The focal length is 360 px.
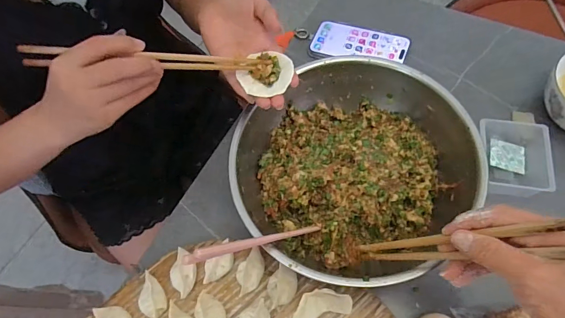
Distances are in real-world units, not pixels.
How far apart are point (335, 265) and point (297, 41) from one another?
1.252 feet

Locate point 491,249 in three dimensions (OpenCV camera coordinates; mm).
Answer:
(152, 66, 264)

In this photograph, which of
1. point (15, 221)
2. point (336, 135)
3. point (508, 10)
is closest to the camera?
point (336, 135)

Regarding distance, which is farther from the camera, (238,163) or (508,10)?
(508,10)

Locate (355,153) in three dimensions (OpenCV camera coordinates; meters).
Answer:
(0.087, -0.007, 0.433)

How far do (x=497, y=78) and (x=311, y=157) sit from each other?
0.318 meters

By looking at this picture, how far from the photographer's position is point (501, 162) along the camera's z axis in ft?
1.486

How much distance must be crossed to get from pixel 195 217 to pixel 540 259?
0.376 meters

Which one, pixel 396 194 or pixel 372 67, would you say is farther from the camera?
pixel 372 67

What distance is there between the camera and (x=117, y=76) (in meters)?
0.340

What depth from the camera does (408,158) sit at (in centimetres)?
42.6

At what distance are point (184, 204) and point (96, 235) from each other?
14.05 inches

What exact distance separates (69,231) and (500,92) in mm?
850

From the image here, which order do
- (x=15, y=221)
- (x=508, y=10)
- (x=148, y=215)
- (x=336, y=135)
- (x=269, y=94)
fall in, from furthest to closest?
(x=15, y=221)
(x=508, y=10)
(x=148, y=215)
(x=336, y=135)
(x=269, y=94)

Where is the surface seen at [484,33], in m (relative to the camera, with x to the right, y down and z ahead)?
(0.320, -0.199, 0.573)

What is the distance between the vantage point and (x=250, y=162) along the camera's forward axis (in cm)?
44.7

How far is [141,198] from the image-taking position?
28.04 inches

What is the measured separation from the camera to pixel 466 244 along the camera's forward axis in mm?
278

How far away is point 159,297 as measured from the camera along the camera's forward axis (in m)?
0.405

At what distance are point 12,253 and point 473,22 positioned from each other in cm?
150.3

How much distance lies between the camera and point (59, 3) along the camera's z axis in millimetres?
428

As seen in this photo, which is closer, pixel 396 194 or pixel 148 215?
pixel 396 194

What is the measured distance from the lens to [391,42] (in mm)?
559
